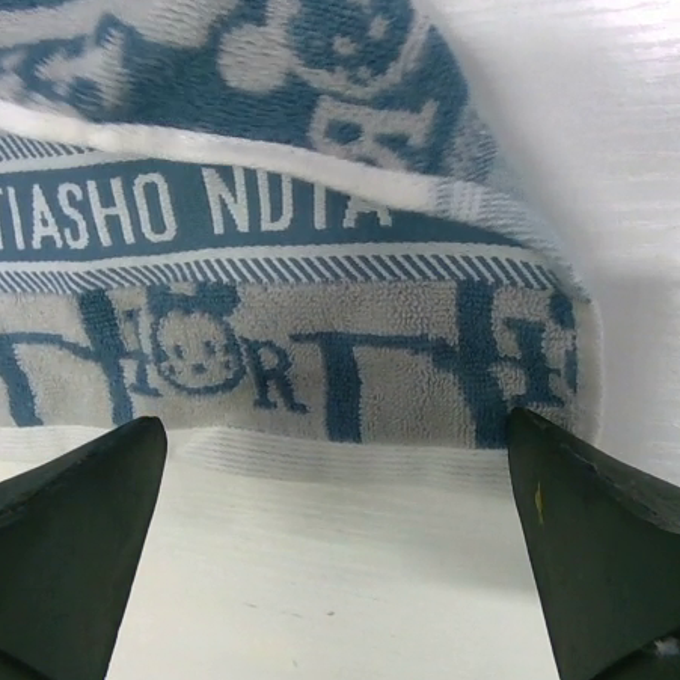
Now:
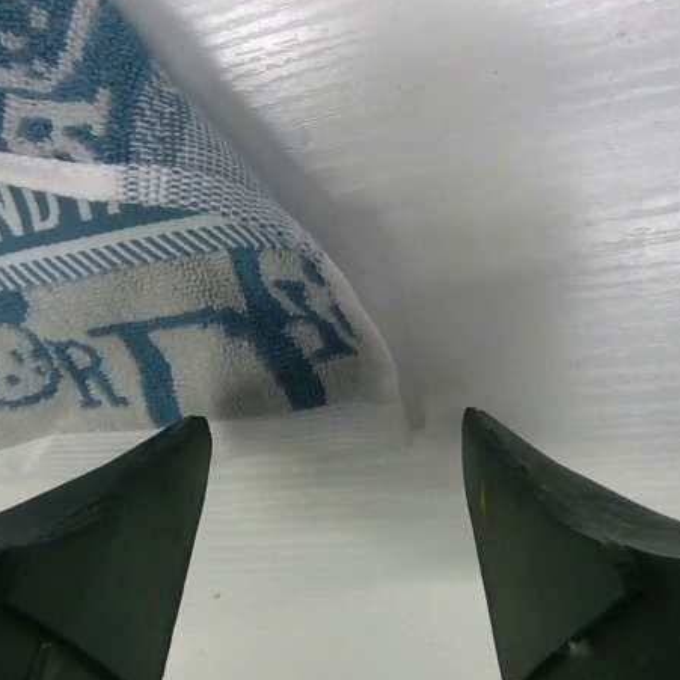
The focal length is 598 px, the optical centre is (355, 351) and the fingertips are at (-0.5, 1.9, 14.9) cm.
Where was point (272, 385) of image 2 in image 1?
[466, 420]
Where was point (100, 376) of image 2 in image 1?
[283, 379]
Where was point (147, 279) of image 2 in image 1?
[367, 296]
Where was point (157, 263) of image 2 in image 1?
[381, 282]
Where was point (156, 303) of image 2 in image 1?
[371, 321]
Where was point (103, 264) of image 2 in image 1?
[325, 274]
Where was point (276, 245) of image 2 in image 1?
[531, 282]
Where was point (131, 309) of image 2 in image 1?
[344, 322]
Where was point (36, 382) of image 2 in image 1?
[220, 374]
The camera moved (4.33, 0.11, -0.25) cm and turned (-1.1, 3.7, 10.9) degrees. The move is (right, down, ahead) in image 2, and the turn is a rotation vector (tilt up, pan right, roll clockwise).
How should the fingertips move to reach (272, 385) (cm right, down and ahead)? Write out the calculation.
Same point in image 1: (466, 420)
Lens distortion: small
With the camera's turn undone = (466, 420) rotated by (1.1, -3.7, -10.9) degrees = (436, 389)
Disparity in x = 436 - 272 = 164 px
Pixels from centre = 436 - 355 = 81 px
Depth = (focal length * move right - pixels from centre * move ahead) / disparity = (598 * 4.33 - 81 * (-0.25)) / 164 = (2589.34 - (-20.25)) / 164 = 2609.59 / 164 = 15.9 cm
Right of the camera = (x - centre x) * depth / focal length = (272 - 355) * 15.9 / 598 = -2.2 cm
Down from the camera = (y - centre y) * depth / focal length = (385 - 351) * 15.9 / 598 = 0.9 cm
Offset = (right, down, depth) - fingertips = (-2.2, 0.9, 15.9) - (-0.5, 1.9, 14.9) = (-1.7, -1.0, 1.0) cm
Is that point where the fingertips would close? maybe
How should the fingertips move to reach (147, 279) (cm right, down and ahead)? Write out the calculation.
Same point in image 1: (367, 296)
Lens distortion: small
With the camera's turn undone = (367, 296) rotated by (1.1, -3.7, -10.9) degrees = (317, 287)
Disparity in x = 317 - 147 = 170 px
Pixels from centre = 317 - 355 = -38 px
Depth = (focal length * move right - pixels from centre * move ahead) / disparity = (598 * 4.33 - (-38) * (-0.25)) / 170 = (2589.34 - 9.5) / 170 = 2579.84 / 170 = 15.2 cm
Right of the camera = (x - centre x) * depth / focal length = (147 - 355) * 15.2 / 598 = -5.3 cm
Down from the camera = (y - centre y) * depth / focal length = (279 - 351) * 15.2 / 598 = -1.8 cm
Offset = (right, down, depth) - fingertips = (-5.3, -1.8, 15.2) - (-0.5, 1.9, 14.9) = (-4.8, -3.7, 0.3) cm
Is that point where the fingertips would close? no
